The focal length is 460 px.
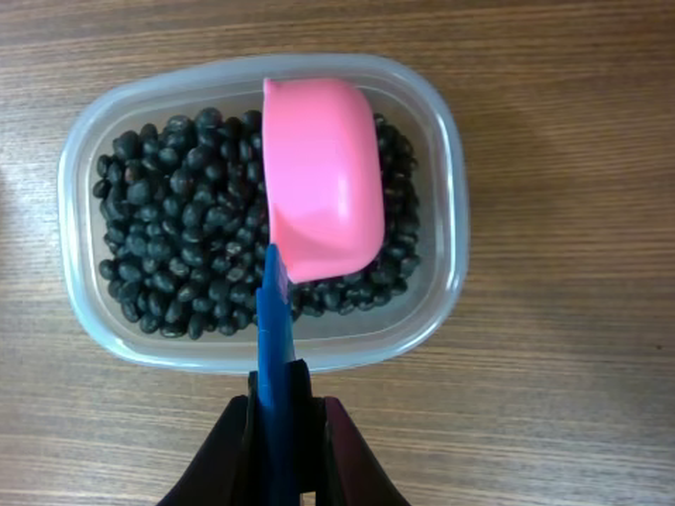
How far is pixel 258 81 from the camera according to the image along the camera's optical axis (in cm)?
17.3

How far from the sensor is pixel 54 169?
25.0 centimetres

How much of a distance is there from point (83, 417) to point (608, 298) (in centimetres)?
29.5

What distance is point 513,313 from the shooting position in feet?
0.797

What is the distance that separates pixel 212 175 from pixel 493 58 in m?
0.154

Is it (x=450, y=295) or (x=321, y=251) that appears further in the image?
(x=450, y=295)

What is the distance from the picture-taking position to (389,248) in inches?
8.06

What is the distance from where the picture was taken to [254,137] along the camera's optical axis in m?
0.191

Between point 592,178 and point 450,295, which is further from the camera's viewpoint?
point 592,178

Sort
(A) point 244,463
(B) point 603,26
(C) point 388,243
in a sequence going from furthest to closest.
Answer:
(B) point 603,26 > (C) point 388,243 > (A) point 244,463

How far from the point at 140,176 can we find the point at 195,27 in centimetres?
11.1

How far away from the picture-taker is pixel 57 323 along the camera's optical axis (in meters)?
0.254

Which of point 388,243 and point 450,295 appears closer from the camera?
point 450,295

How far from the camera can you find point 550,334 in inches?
9.55

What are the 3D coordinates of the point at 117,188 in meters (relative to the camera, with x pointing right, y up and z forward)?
(-0.091, 0.027, 0.181)

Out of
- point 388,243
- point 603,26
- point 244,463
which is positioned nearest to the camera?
point 244,463

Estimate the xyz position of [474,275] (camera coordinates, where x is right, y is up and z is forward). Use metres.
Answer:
(0.069, -0.012, 0.243)

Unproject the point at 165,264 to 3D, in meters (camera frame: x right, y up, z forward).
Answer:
(-0.072, -0.005, 0.186)

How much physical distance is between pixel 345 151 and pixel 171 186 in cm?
8.6

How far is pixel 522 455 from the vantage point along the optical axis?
24.6 centimetres

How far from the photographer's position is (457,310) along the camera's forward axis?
244 mm

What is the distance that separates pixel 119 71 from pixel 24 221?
0.105 metres

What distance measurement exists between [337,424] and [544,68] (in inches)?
8.78
